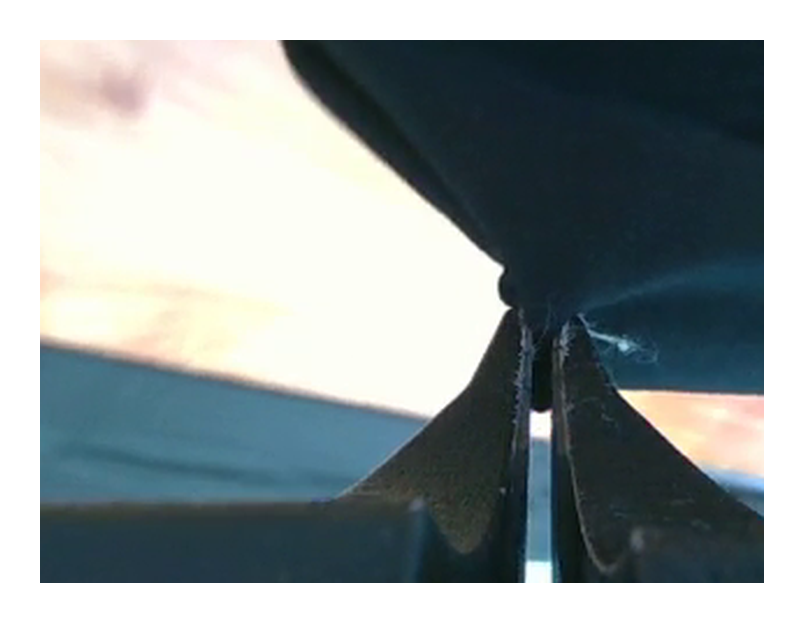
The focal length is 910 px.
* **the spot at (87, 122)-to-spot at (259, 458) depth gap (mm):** 158
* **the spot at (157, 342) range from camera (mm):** 396
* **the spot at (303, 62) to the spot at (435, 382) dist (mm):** 215
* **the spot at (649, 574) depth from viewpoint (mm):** 39
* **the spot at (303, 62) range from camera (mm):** 298
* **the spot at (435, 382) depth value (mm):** 471
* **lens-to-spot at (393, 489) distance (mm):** 84
